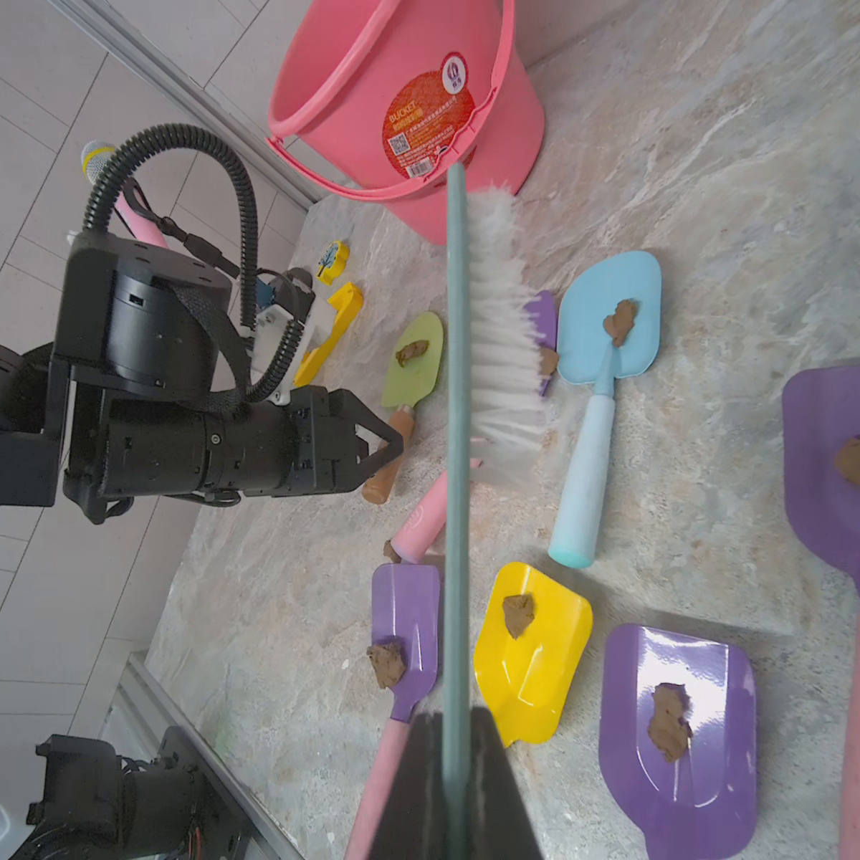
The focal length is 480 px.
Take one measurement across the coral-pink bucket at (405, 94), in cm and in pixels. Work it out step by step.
Real span: about 24.6 cm
Opposite edges: (269, 122), (544, 122)
Apparent span = 544 - 269 = 275 px
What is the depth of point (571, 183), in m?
0.41
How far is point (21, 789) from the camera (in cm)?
35.7
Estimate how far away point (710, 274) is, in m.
0.30
